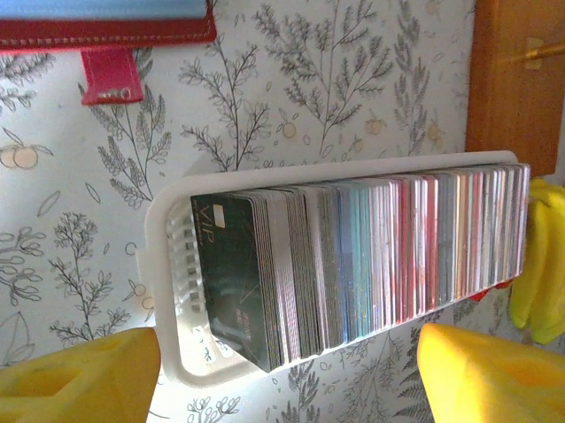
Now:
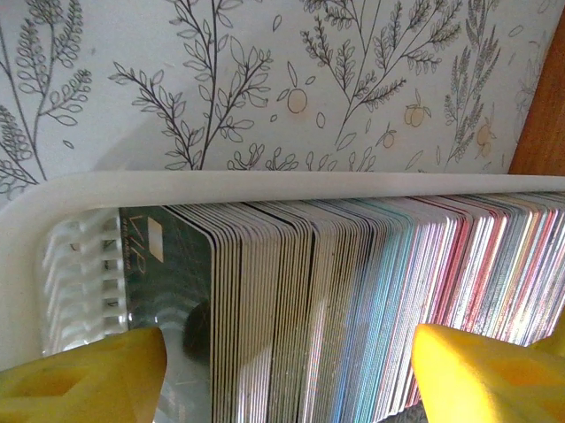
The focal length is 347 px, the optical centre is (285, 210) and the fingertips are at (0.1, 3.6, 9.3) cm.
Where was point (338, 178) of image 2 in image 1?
[316, 167]
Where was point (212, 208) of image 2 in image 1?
[248, 190]
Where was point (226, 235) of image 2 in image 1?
[257, 198]
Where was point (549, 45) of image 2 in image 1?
[469, 61]
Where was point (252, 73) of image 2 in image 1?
[258, 118]
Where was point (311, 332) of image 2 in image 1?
[314, 256]
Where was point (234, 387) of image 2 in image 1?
[274, 290]
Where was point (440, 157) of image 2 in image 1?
[401, 153]
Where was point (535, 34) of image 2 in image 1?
[454, 56]
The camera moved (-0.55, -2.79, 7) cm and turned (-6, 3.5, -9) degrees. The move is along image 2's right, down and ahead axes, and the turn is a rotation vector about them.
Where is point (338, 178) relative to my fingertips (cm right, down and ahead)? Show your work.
In image 1: (316, 167)
Lens distortion: small
Without the rotation = (316, 167) rotated by (6, -3.5, 9) degrees = (304, 134)
Shift in y = 134 - 178 = -44 px
Pixels from centre = 134 - 210 = -76 px
Depth = (focal length · move down - pixels from centre · move ahead) / shift = (347 · (-2.79) - (-76) · 7) / (-44) = (-968.13 - (-532)) / (-44) = -436.13 / (-44) = 9.9 cm
Right of the camera = (x - centre x) · depth / focal length = (338 - 285) · 9.9 / 347 = 1.5 cm
Down from the camera = (y - centre y) · depth / focal length = (178 - 210) · 9.9 / 347 = -0.9 cm
Offset = (right, down, depth) - fingertips = (1.5, -0.9, 9.9) - (0.1, 3.6, 9.3) = (1.4, -4.5, 0.6) cm
Would the fingertips close on that exact spot? no
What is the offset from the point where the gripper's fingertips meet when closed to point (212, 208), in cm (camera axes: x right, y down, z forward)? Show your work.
In image 1: (248, 190)
Lens distortion: small
Without the rotation = (248, 190) rotated by (6, -3.5, 9) degrees = (232, 146)
Shift in y = 146 - 208 = -62 px
Pixels from centre = 146 - 210 = -64 px
Depth = (focal length · move down - pixels from centre · move ahead) / shift = (347 · (-2.79) - (-64) · 7) / (-62) = (-968.13 - (-448)) / (-62) = -520.13 / (-62) = 8.4 cm
Right of the camera = (x - centre x) · depth / focal length = (212 - 285) · 8.4 / 347 = -1.8 cm
Down from the camera = (y - centre y) · depth / focal length = (208 - 210) · 8.4 / 347 = 0.0 cm
Offset = (right, down, depth) - fingertips = (-1.8, 0.0, 8.4) - (0.1, 3.6, 9.3) = (-1.9, -3.6, -0.9) cm
Would the fingertips close on that exact spot? no
